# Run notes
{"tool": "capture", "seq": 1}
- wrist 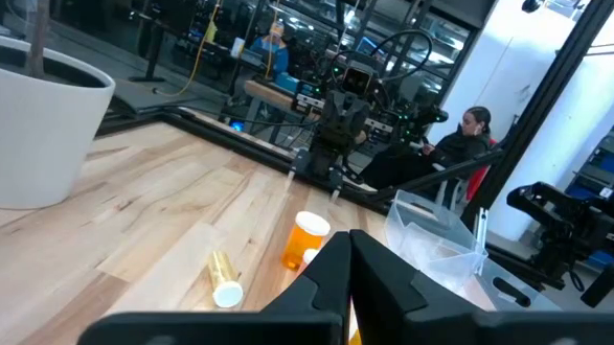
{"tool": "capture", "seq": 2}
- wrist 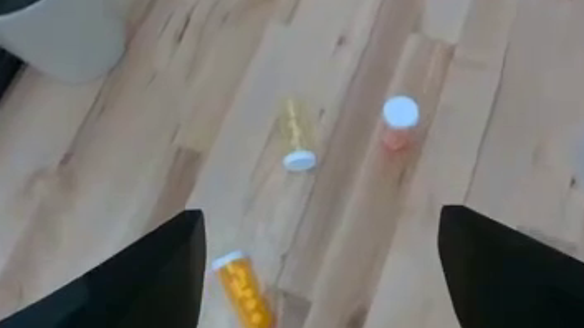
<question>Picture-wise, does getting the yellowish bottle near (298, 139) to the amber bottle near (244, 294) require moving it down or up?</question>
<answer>down</answer>
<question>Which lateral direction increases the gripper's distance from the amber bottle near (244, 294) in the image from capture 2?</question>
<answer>right</answer>
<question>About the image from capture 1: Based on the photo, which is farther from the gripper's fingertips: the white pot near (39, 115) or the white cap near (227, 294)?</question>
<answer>the white pot</answer>
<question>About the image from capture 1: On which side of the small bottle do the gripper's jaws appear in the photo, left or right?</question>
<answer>right</answer>
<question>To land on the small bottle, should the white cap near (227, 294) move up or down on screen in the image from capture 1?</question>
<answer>up</answer>
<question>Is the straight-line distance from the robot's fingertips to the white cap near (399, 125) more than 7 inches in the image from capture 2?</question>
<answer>yes</answer>
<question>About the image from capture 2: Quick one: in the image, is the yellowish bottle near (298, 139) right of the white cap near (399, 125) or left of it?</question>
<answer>left</answer>
